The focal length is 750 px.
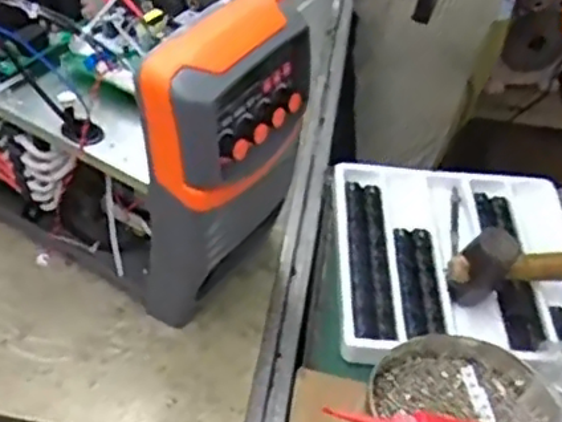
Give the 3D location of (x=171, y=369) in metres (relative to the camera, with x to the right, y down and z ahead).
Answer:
(-0.121, 0.175, 0.814)

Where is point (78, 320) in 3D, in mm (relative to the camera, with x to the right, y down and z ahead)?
(-231, 125, 841)

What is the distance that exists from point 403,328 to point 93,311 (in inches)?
14.00

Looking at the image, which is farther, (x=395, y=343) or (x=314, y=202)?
(x=314, y=202)

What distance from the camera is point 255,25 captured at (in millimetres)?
705

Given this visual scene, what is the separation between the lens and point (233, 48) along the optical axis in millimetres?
669

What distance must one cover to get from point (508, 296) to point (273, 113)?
0.36 m

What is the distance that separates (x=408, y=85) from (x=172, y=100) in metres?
0.71

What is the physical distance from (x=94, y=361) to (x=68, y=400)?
0.06 metres

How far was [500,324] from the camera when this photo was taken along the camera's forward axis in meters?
0.85

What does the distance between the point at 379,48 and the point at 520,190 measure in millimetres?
371

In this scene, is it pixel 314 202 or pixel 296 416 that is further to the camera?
pixel 314 202

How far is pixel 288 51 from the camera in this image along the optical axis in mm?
749

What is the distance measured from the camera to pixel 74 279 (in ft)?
2.91

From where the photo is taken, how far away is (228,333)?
2.789ft

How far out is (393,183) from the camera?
1007mm

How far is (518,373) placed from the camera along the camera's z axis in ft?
2.58

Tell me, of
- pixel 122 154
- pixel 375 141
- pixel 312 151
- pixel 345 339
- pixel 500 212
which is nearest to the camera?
pixel 122 154

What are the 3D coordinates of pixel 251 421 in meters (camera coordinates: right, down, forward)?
(-0.031, 0.220, 0.773)

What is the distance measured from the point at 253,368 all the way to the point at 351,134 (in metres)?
0.74

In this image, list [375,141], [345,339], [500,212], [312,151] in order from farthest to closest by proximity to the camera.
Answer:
[375,141]
[312,151]
[500,212]
[345,339]

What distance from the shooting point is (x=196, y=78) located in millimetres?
640

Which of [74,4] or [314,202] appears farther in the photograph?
[314,202]
